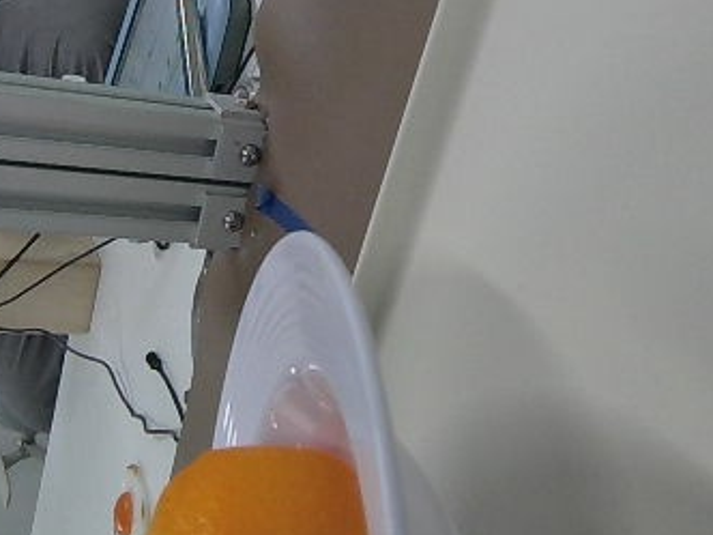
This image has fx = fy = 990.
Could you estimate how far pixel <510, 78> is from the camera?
It's 0.285 m away.
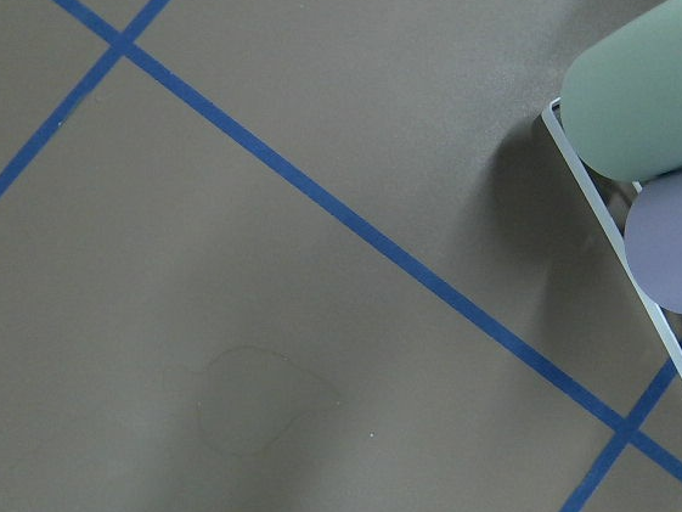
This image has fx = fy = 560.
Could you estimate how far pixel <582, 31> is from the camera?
It's 0.357 m away.
